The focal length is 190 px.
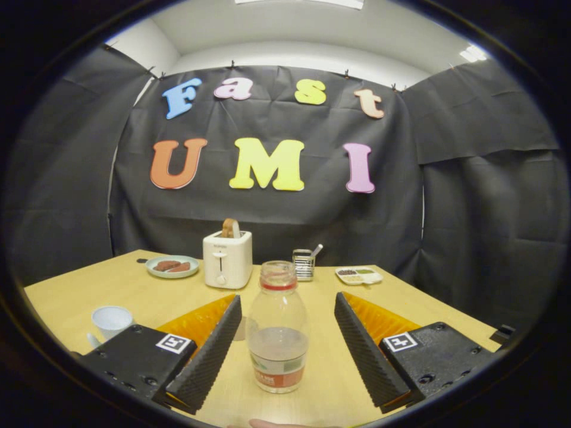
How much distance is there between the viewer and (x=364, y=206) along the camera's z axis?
2.931 feet

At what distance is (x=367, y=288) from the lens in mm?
526

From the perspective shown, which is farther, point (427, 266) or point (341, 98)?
point (341, 98)

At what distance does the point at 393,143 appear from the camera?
3.067 ft

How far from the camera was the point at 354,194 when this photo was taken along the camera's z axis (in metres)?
0.886

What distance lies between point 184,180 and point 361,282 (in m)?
0.904

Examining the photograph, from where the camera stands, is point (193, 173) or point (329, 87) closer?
point (193, 173)

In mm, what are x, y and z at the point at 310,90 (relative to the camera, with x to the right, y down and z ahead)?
(146, -863, 951)

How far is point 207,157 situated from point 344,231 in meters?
0.778

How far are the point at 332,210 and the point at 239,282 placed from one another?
0.551 metres

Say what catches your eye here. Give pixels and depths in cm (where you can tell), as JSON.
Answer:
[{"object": "cup", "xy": [111, 321]}, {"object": "plate", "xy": [172, 266], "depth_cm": 56.8}, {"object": "toaster", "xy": [227, 258], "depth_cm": 50.0}, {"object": "bottle", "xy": [278, 329]}, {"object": "tabletop", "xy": [138, 288], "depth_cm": 38.5}]

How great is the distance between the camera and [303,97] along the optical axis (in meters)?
0.941

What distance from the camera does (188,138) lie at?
0.875 metres

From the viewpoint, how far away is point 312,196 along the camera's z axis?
34.15 inches

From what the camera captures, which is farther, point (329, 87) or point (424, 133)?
point (329, 87)

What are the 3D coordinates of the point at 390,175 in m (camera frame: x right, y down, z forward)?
(0.559, -0.244, 0.918)

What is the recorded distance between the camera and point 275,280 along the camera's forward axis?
5.79 inches

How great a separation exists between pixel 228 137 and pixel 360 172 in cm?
68.8
